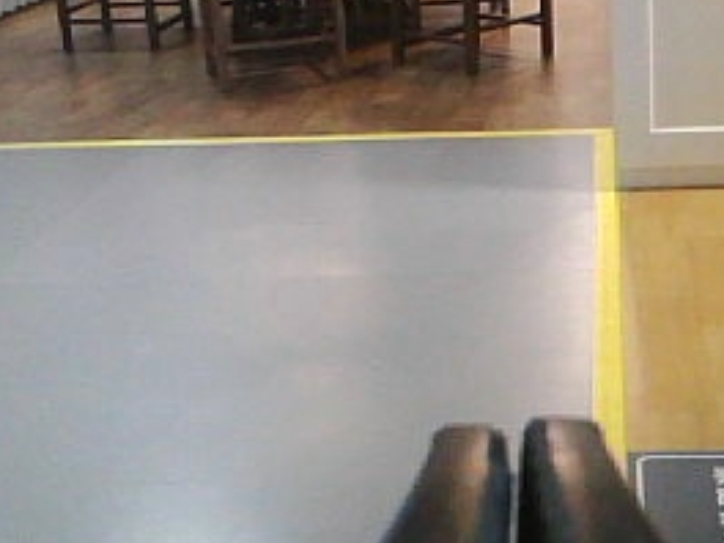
The image puts the spot at pixel column 692, row 412 at a depth of 7.3 ft.
The image puts the spot at pixel column 253, row 305 at a depth of 9.4 ft.
The image puts the spot at pixel column 28, row 322 at a depth of 9.6 ft.
The image puts the spot at pixel column 6, row 201 at a depth of 12.3 ft.
The image puts the spot at pixel column 423, row 379 at a depth of 8.1 ft.
